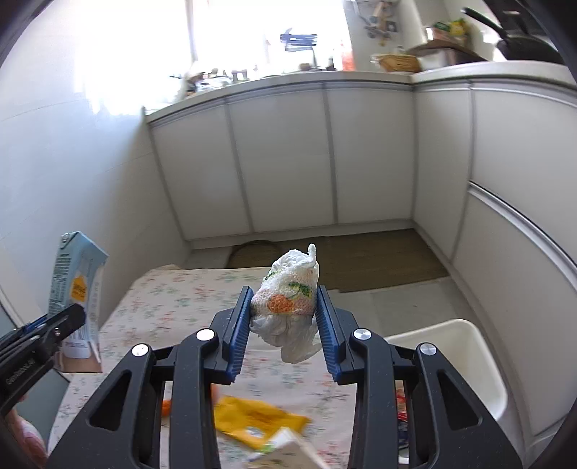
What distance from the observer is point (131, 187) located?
0.730 meters

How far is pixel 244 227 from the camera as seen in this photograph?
42.25 inches

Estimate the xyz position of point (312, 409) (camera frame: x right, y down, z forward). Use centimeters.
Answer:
(3.9, 23.7, 24.1)

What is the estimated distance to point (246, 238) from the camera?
1122 mm

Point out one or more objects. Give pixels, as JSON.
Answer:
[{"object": "white rectangular plastic bin", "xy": [465, 364]}]

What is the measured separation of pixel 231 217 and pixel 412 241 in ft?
2.912

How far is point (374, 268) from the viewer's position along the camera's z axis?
2.797 ft

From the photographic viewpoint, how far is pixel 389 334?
0.583 m

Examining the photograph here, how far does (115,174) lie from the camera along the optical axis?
0.636m

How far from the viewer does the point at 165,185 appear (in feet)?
3.174

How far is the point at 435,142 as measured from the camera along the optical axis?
25.53 inches

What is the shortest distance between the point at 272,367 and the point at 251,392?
0.180 feet

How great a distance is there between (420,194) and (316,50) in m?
0.970

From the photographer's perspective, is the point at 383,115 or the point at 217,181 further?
the point at 217,181

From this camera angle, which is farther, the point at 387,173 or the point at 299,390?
the point at 387,173

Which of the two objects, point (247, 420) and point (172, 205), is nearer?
point (247, 420)

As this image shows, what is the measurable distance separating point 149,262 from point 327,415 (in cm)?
88.6

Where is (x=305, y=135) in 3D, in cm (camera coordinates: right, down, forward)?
(8.8, -41.7, 83.2)
